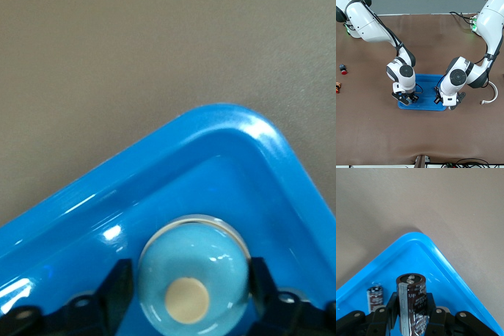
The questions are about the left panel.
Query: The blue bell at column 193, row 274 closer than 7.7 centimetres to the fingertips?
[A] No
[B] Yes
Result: B
